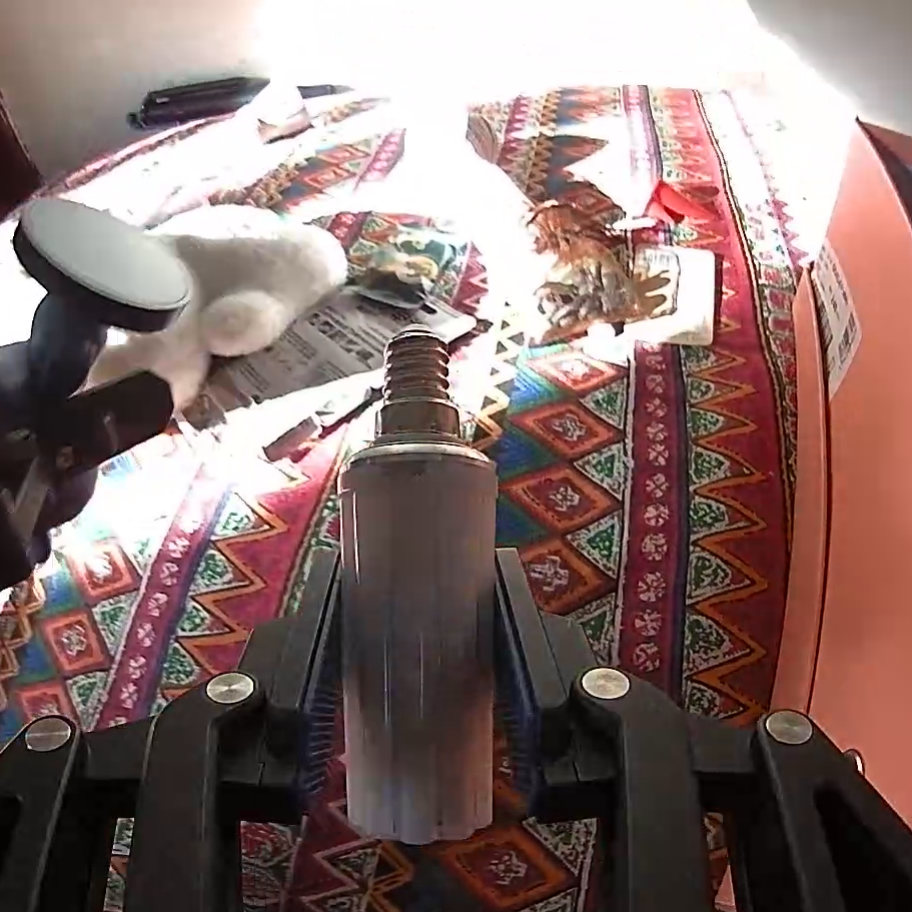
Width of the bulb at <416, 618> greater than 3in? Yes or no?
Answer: no
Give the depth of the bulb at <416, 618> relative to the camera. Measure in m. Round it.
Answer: roughly 0.10m
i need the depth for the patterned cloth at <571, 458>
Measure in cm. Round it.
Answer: roughly 27cm
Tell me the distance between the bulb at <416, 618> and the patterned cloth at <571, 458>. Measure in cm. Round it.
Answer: roughly 18cm
